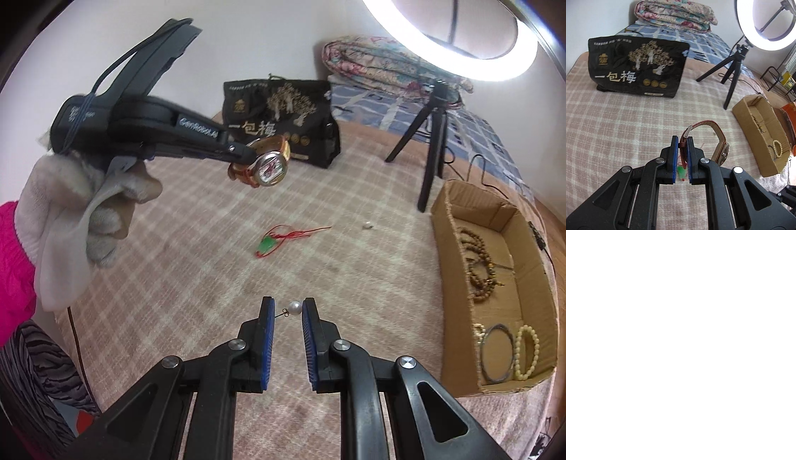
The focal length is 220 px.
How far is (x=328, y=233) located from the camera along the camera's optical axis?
0.262 m

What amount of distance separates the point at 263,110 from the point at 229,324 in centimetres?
35.3

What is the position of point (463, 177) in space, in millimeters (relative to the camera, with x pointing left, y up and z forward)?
(-370, 141, 320)

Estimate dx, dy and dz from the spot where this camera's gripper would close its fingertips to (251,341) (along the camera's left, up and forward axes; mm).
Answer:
(14, -1, -52)

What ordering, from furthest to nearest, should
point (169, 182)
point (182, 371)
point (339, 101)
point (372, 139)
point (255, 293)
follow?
point (339, 101), point (372, 139), point (169, 182), point (255, 293), point (182, 371)

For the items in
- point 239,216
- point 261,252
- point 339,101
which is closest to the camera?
point 261,252

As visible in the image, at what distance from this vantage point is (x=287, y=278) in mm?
229

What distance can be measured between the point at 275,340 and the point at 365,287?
0.347 feet

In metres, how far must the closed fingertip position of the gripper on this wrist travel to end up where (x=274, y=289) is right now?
0.095

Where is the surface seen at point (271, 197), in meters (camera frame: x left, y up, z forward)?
(0.019, 0.070, 0.311)

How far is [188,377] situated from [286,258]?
191 mm

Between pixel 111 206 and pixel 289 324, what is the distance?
0.592 feet

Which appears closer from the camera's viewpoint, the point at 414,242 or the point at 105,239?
the point at 105,239

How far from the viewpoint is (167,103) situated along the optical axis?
8.7cm

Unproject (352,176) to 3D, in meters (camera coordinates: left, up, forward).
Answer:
(-0.110, 0.113, 0.330)

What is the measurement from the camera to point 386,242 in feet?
0.809

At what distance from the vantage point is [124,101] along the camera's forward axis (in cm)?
7.0

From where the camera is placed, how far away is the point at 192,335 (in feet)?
0.648

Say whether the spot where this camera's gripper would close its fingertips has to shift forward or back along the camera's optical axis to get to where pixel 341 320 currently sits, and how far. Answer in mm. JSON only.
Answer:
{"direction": "forward", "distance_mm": 67}

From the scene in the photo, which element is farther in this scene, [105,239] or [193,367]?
[105,239]

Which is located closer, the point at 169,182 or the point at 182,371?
the point at 182,371

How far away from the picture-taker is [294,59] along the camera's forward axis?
2.299 ft

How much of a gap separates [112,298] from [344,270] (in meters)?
0.311

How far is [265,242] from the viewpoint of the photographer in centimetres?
26.1

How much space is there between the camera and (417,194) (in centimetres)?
29.9

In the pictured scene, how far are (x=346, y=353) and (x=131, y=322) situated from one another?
0.259m

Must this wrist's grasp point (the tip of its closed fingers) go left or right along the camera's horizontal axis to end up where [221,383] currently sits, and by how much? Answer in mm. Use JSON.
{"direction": "left", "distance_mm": 20}
